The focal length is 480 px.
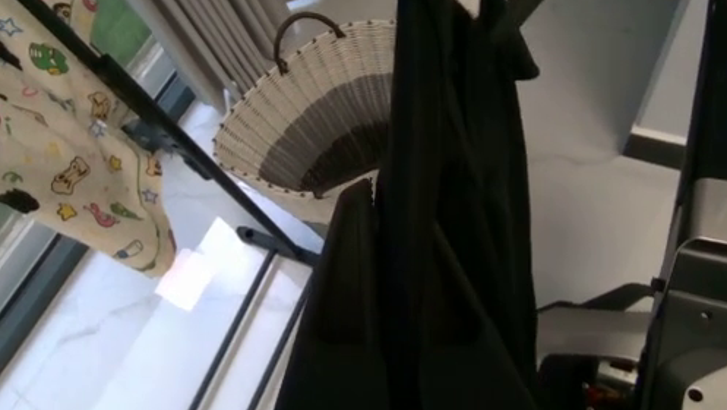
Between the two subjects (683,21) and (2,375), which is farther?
(2,375)

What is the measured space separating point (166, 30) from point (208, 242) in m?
0.594

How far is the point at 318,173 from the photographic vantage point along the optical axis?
1.177 m

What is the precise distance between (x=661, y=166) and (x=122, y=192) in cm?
113.3

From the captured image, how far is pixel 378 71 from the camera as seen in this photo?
1.038 meters

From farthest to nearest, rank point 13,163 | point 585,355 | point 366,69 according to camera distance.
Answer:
point 366,69, point 585,355, point 13,163

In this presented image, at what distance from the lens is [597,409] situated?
83.2cm

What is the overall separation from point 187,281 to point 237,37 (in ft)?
2.454

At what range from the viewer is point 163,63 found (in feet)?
5.049

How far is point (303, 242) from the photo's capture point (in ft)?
4.140

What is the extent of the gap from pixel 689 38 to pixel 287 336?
1.115 metres

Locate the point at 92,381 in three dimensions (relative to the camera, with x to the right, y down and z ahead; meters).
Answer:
(-0.724, 0.472, 1.213)

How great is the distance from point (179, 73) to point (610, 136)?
122.7 centimetres

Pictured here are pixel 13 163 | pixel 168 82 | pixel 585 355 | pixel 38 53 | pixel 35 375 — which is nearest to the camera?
pixel 13 163

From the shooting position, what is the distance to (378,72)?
104.2 centimetres

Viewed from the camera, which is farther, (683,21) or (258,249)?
(258,249)

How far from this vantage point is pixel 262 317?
1.197 metres

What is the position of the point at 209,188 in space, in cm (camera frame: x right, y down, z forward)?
(-47.2, -4.9, 142.7)

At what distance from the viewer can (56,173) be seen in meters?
0.498

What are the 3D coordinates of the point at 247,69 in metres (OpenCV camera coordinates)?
(-0.374, -0.431, 1.508)

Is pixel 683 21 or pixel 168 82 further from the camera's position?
pixel 168 82

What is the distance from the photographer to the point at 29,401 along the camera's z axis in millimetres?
1225

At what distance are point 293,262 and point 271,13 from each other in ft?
2.697
